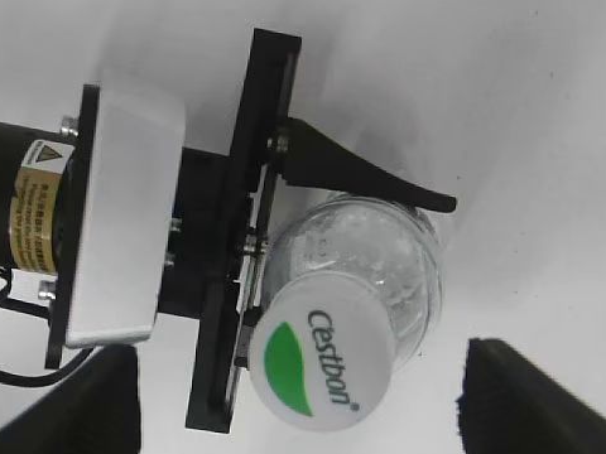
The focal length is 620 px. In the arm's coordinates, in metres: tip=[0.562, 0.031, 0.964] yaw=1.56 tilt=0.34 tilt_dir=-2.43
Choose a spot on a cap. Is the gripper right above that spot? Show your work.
Cap: pixel (323, 343)
Spot straight below the gripper: (311, 372)
Gap right in the picture: about 0.003 m
Gap up in the picture: about 0.006 m
Picture right, in the arm's axes = (cos(yaw), sin(yaw)) = (cos(1.56), sin(1.56)) = (0.011, 1.000)
Picture up, in the arm's axes = (-sin(yaw), cos(yaw)) = (-1.000, 0.011)
Move = gap right * picture right + gap up * picture up = 0.003 * (0.011, 1.000) + 0.006 * (-1.000, 0.011) = (-0.006, 0.003) m
New position = tip + move = (0.562, 0.031) + (-0.006, 0.003) = (0.556, 0.034) m
Length of the move = sqrt((-0.006)^2 + 0.003^2) = 0.007 m
Lined up (within 0.02 m)? 0.007 < 0.02, so yes
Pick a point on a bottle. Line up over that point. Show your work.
Bottle: pixel (351, 293)
Spot straight below the gripper: (311, 372)
Gap right in the picture: about 0.008 m
Gap up in the picture: about 0.015 m
Picture right, in the arm's axes = (cos(yaw), sin(yaw)) = (cos(1.56), sin(1.56)) = (0.011, 1.000)
Picture up, in the arm's axes = (-sin(yaw), cos(yaw)) = (-1.000, 0.011)
Move = gap right * picture right + gap up * picture up = 0.008 * (0.011, 1.000) + 0.015 * (-1.000, 0.011) = (-0.015, 0.008) m
New position = tip + move = (0.562, 0.031) + (-0.015, 0.008) = (0.547, 0.039) m
Length of the move = sqrt((-0.015)^2 + 0.008^2) = 0.017 m
Lined up to begin with (within 0.02 m)? 0.017 < 0.02, so yes
